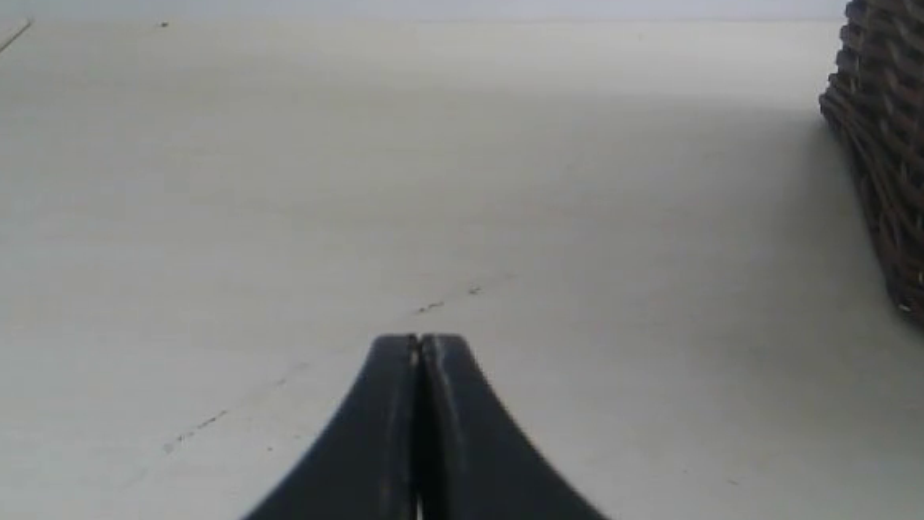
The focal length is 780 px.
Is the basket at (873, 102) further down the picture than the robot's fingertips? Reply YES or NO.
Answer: NO.
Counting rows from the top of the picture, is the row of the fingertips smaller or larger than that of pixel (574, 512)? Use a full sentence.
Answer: The row number is smaller for the fingertips.
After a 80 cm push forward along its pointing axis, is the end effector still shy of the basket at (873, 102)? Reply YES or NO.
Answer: NO.
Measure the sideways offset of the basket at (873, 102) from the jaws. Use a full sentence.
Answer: Taken left-right from the claw, the basket at (873, 102) is located 10.4 in to the right.
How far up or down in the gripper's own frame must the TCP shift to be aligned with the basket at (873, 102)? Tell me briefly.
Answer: Shift 1.8 in down.
